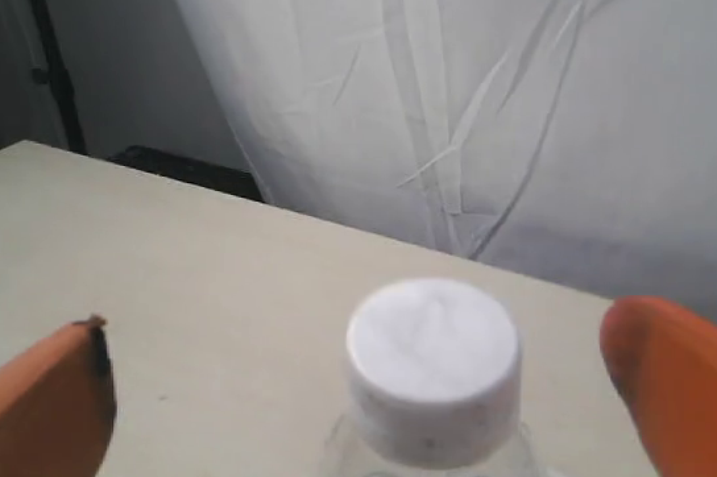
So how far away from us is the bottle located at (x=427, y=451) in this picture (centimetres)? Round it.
13 cm
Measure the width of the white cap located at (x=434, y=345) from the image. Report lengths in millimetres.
35 mm
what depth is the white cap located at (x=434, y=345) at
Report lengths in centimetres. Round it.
14 cm
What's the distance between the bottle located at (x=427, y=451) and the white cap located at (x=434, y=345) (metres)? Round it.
0.02 m
